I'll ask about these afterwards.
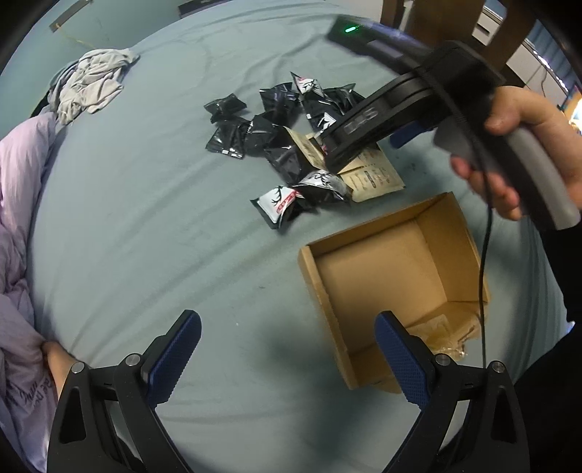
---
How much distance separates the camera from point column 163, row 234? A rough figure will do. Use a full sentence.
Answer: Looking through the camera, point column 163, row 234 is about 11 in away.
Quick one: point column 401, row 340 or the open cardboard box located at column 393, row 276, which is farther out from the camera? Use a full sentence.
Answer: Comparing point column 401, row 340 and the open cardboard box located at column 393, row 276, the more distant object is the open cardboard box located at column 393, row 276.
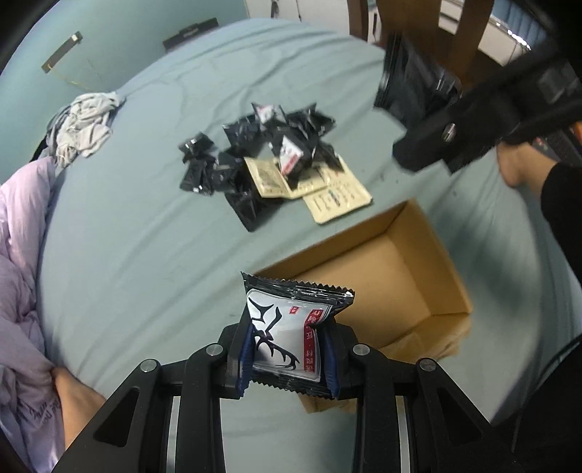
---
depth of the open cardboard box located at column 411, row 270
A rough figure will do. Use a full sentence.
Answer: The camera is separated from the open cardboard box located at column 411, row 270 by 10 in.
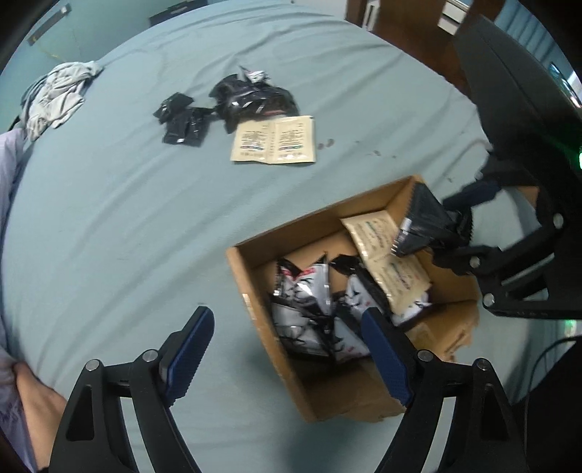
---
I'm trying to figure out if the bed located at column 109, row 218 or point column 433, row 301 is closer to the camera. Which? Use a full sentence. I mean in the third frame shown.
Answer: Of the bed located at column 109, row 218 and point column 433, row 301, the shallower in depth is point column 433, row 301.
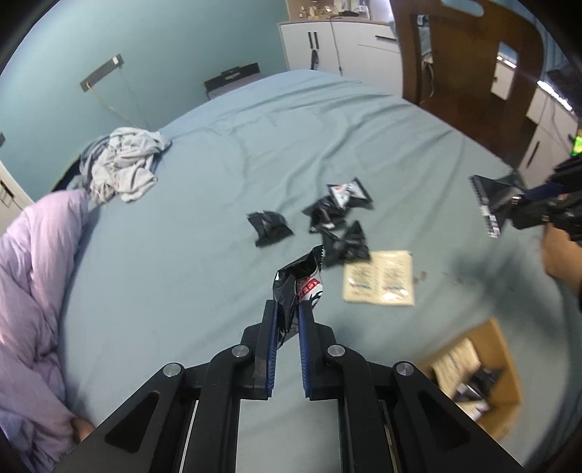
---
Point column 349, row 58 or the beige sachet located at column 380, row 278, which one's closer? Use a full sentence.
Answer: Of the beige sachet located at column 380, row 278 and point column 349, row 58, the camera is closer to the beige sachet located at column 380, row 278.
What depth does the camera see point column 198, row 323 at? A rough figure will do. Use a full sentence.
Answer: The distance between the lens and point column 198, row 323 is 12 in.
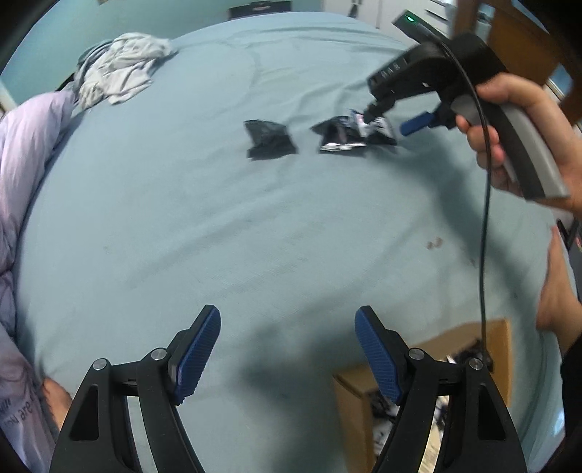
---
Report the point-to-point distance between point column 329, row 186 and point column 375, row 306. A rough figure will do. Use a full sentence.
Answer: From point column 329, row 186 to point column 375, row 306 it is 5 in.
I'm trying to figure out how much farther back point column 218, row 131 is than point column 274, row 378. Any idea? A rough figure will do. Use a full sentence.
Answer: Taking point column 274, row 378 as the reference, point column 218, row 131 is farther away by 3 in.
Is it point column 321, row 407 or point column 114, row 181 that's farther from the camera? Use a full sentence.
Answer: Of point column 321, row 407 and point column 114, row 181, the camera is farther from point column 114, row 181.
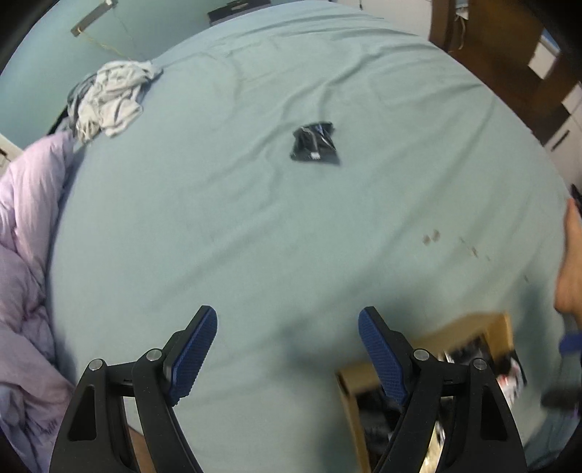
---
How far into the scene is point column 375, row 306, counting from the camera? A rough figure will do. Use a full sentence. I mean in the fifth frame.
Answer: The photo places point column 375, row 306 at a depth of 8 in.
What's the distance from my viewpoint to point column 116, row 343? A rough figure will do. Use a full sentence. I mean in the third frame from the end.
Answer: Looking through the camera, point column 116, row 343 is about 12 in away.
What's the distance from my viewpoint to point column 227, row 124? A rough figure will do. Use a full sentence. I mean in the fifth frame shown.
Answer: The z-distance from the camera to point column 227, row 124 is 11 in.
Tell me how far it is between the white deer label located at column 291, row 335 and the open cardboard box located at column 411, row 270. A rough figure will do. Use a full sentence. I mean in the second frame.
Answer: As the crow flies, the white deer label located at column 291, row 335 to the open cardboard box located at column 411, row 270 is 8 in.
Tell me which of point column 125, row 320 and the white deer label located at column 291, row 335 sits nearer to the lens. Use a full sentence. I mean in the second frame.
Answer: Comparing point column 125, row 320 and the white deer label located at column 291, row 335, the smaller distance from the camera belongs to the white deer label located at column 291, row 335.
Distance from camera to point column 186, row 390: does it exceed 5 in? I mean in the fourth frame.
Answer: No
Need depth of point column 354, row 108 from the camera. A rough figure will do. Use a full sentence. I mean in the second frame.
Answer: Point column 354, row 108 appears at a camera distance of 14 in.
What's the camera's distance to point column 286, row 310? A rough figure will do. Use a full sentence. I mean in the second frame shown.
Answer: From the lens, point column 286, row 310 is about 4 in away.
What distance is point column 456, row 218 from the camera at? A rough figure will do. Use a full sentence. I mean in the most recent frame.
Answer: The range from the camera to point column 456, row 218 is 9 in.
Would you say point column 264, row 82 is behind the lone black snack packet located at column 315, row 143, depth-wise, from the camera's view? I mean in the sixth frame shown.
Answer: Yes
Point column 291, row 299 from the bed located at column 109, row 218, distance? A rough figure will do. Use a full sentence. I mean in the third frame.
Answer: In the real scene, point column 291, row 299 and the bed located at column 109, row 218 are separated by 10 in, point to point.
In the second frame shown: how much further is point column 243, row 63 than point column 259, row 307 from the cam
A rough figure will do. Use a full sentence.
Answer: The camera's distance to point column 243, row 63 is greater than its distance to point column 259, row 307 by 13 in.
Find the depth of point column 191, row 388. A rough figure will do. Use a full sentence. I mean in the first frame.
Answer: In camera coordinates, point column 191, row 388 has a depth of 9 in.
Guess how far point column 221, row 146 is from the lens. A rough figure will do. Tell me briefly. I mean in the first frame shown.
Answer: The depth of point column 221, row 146 is 11 in.
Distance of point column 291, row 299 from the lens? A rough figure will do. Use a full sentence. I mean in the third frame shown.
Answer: As far as I can tell, point column 291, row 299 is 7 in from the camera.
